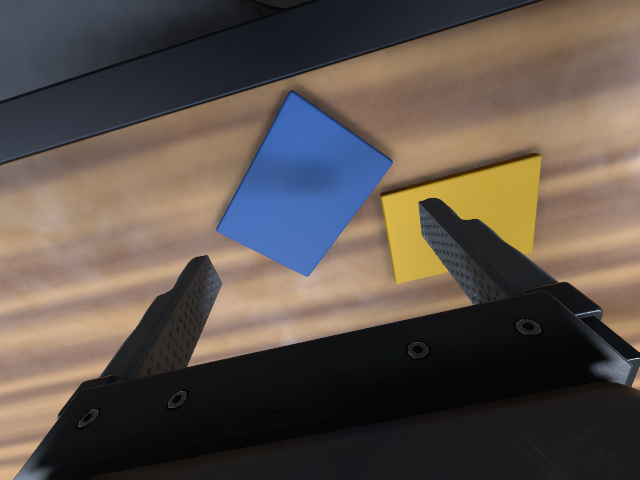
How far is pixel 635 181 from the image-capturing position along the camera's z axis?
21.4 cm

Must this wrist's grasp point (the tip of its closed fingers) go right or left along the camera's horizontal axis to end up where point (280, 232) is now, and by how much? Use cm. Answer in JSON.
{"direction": "left", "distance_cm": 2.6}

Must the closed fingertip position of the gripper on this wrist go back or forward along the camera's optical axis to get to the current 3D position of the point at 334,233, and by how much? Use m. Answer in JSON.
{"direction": "forward", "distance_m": 0.064}

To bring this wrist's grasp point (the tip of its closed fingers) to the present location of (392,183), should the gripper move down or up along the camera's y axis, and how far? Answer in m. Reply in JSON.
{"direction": "up", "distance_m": 0.043}

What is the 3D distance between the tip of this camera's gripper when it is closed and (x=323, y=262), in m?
0.09

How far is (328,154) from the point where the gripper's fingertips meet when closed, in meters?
0.07

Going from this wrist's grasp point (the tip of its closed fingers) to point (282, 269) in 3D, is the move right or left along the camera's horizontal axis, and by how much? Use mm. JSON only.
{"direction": "left", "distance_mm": 28}

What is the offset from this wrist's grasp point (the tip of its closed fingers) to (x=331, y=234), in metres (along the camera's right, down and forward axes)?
(0.012, -0.007, 0.064)

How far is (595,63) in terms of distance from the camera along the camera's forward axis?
177 millimetres

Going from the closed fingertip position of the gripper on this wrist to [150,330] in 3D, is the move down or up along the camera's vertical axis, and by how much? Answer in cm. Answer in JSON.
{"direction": "down", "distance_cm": 3.0}

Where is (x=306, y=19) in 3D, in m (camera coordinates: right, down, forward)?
(-0.007, -0.113, 0.149)

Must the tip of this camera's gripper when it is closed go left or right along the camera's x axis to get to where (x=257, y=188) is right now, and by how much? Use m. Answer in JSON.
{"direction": "left", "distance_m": 0.040}

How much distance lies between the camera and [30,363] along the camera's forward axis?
279 millimetres

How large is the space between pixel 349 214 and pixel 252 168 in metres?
0.07

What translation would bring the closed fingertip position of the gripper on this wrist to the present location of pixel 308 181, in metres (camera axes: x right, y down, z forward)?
(-0.005, -0.042, 0.045)

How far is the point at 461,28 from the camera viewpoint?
0.17 meters

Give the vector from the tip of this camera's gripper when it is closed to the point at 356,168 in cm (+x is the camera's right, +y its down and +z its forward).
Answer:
(2.7, -5.0, 4.2)

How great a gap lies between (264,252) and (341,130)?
4.09 inches

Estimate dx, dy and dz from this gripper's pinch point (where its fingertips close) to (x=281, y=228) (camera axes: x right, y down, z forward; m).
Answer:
(-0.025, -0.011, 0.060)

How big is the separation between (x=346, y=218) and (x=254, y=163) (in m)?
0.07
